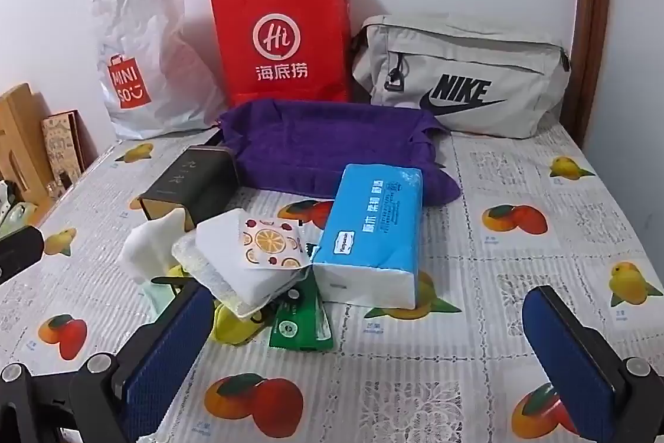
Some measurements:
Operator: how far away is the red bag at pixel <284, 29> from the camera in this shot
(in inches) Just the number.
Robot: 22.3
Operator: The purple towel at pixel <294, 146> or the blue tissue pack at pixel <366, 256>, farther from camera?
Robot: purple towel
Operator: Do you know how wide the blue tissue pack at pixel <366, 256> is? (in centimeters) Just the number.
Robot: 8.7
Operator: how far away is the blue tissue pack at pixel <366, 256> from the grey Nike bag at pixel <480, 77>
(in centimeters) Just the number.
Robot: 38.0
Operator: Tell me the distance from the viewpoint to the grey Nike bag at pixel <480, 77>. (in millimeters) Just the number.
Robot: 546
